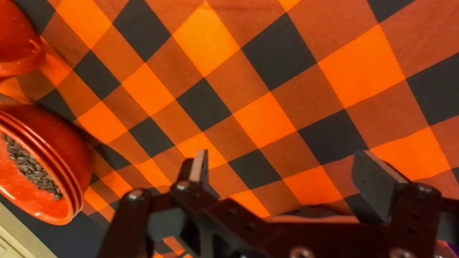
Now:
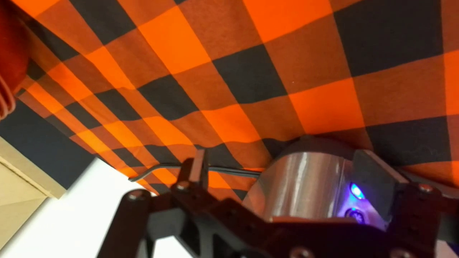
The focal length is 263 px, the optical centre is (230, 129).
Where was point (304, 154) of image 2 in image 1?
hidden
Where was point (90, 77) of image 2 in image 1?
[136, 180]
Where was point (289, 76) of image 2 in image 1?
[281, 169]
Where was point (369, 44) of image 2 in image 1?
[324, 148]
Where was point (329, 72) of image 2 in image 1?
[305, 165]
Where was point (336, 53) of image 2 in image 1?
[306, 154]
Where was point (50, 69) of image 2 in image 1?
[105, 176]
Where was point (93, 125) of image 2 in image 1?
hidden
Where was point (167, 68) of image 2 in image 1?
hidden
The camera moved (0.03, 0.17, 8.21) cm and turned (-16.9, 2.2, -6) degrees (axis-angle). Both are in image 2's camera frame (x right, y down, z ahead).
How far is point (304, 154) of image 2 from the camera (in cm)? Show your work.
Same point in image 1: hidden, so can't triangulate
Depth by eye ≈ 17.7 cm
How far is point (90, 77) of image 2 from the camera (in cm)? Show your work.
Same point in image 1: (136, 180)
Lens distortion: small
Without the rotation = (136, 180) rotated by (16.9, -2.2, 6) degrees = (124, 91)
Shift in x = 124 − 90 = 34 px
Pixels from centre = 124 − 230 = -106 px
Depth = (focal length × move right − pixels from centre × move ahead) ÷ shift = (263 × 0.03 − (-106) × 8.21) ÷ 34 = (7.89 − (-870.26)) ÷ 34 = 878.15 ÷ 34 = 25.8 cm
